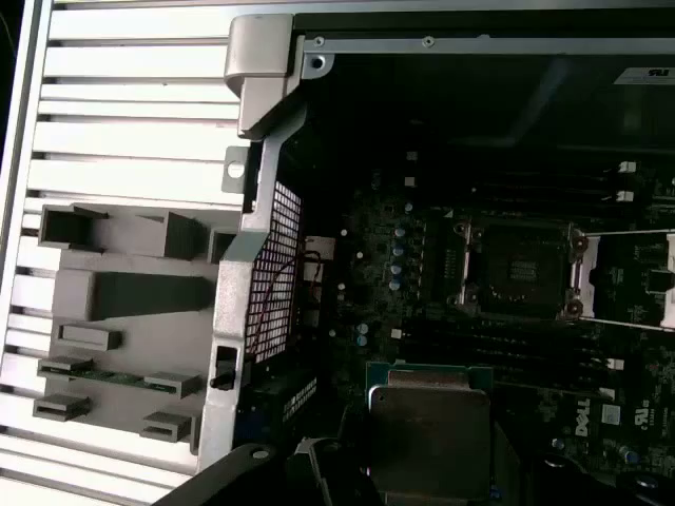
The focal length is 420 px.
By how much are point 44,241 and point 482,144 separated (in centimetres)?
33.8

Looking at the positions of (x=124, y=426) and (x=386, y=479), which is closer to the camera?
(x=386, y=479)

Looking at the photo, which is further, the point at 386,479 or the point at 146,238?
the point at 146,238

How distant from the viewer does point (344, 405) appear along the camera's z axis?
0.986ft

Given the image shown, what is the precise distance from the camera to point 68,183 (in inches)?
14.59

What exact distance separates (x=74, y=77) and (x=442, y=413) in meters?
0.421

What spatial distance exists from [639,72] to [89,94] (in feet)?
1.342

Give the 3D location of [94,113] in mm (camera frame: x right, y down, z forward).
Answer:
(-216, -133, 371)

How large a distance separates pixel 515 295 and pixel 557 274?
31 millimetres

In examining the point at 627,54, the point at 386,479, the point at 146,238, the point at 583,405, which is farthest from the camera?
the point at 146,238

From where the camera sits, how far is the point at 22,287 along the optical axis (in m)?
0.371

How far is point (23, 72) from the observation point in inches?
14.44

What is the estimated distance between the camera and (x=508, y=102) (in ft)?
0.747

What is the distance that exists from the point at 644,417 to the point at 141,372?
1.191ft

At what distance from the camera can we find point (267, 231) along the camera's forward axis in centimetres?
19.0

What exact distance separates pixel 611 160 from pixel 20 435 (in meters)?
0.533

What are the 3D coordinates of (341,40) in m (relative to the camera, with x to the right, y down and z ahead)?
(0.002, -0.096, 0.180)

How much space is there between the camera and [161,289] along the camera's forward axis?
0.295 meters

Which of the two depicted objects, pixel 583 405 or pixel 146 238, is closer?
pixel 583 405

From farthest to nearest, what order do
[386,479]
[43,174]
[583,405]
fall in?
[43,174] → [583,405] → [386,479]

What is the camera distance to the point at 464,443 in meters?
0.137

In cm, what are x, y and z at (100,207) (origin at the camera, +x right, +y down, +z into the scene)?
(-20.0, -4.6, 35.4)

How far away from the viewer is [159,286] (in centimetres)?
29.4
